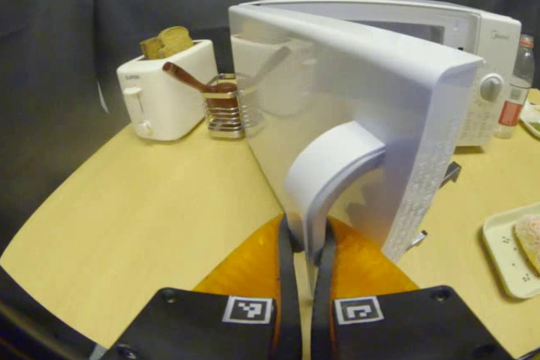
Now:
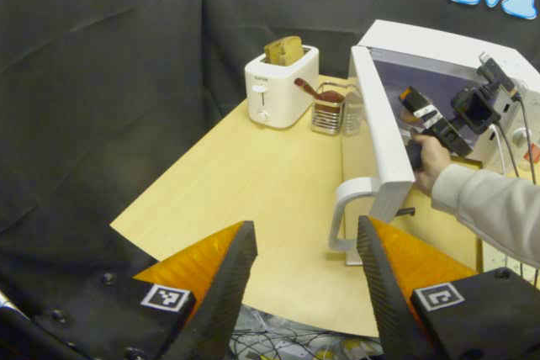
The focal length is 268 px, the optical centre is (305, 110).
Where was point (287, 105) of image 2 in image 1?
[171, 108]
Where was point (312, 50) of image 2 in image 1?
[203, 42]
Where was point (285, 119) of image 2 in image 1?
[174, 127]
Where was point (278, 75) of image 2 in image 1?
[151, 67]
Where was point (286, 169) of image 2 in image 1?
[175, 193]
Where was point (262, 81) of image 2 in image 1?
[133, 80]
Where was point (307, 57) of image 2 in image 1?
[194, 48]
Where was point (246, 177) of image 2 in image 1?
[125, 209]
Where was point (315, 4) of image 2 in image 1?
out of view
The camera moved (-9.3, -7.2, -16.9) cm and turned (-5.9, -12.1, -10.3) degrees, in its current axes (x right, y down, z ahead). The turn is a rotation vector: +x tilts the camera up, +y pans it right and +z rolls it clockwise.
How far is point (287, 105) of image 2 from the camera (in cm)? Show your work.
Same point in image 1: (171, 108)
Lens distortion: too large to triangulate
Depth: about 65.2 cm
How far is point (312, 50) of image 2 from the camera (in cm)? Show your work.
Same point in image 1: (203, 42)
Lens distortion: too large to triangulate
Depth: about 76.3 cm
